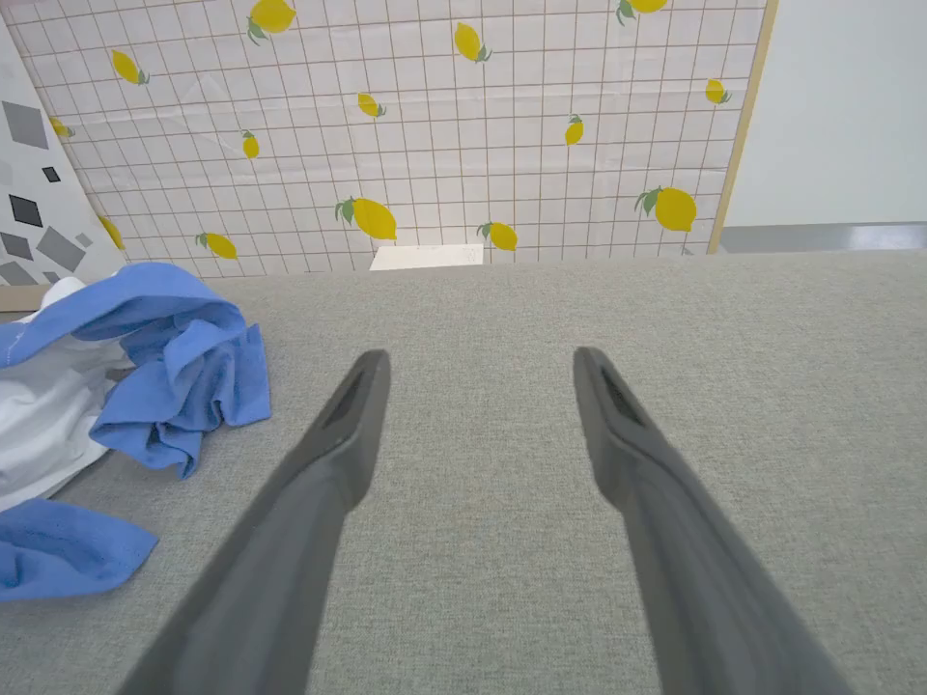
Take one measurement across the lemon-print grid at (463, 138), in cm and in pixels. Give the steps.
Physical size ≈ 120.3 cm
Edge pixels: (70, 138), (732, 138)
Size in pixels = 732 - 70 = 662 px
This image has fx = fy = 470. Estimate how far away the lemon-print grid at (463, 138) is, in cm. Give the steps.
Distance from the camera = focal length * physical size / size in pixels = 470 * 120.3 / 662 = 85.4 cm
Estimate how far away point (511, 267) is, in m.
0.44
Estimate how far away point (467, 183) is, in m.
0.89
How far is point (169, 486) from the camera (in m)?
0.26
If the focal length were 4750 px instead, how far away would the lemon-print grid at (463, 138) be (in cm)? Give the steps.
Distance from the camera = focal length * physical size / size in pixels = 4750 * 120.3 / 662 = 863.2 cm
